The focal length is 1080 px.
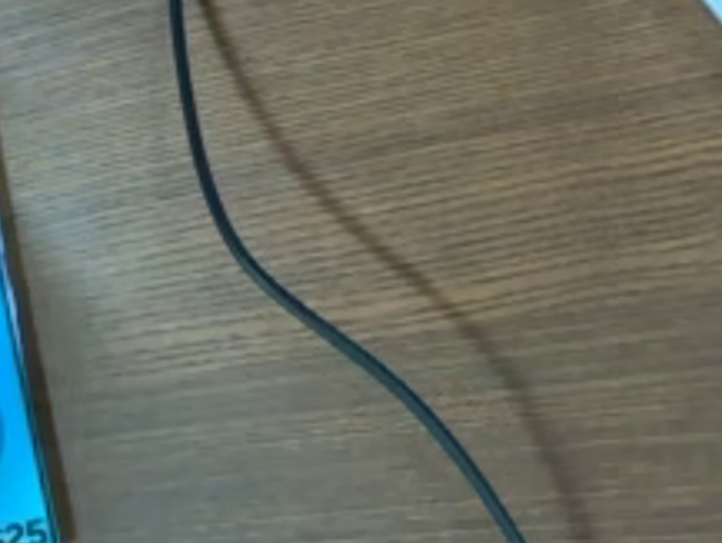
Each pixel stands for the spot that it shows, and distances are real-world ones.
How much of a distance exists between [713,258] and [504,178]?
0.199 ft

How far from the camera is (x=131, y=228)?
329mm

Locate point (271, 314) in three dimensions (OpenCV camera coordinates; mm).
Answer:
(-27, 13, 323)

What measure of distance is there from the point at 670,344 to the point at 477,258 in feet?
0.189

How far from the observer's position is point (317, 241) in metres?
0.319

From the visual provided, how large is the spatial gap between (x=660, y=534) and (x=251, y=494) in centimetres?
11.8

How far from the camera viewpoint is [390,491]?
32.1 cm

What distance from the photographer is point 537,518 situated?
315 millimetres

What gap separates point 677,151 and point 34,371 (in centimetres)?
20.3

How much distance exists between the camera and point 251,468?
0.328m

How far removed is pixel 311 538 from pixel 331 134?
0.120m

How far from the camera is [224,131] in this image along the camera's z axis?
12.66 inches

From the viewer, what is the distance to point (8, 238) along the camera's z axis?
0.336 meters

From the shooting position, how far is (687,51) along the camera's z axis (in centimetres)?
29.8

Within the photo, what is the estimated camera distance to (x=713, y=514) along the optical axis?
30.6 centimetres

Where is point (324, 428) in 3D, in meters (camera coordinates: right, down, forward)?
(-0.012, 0.046, 0.323)

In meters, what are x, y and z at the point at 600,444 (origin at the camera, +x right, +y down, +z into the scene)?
(0.066, 0.048, 0.310)

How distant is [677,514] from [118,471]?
0.165 m
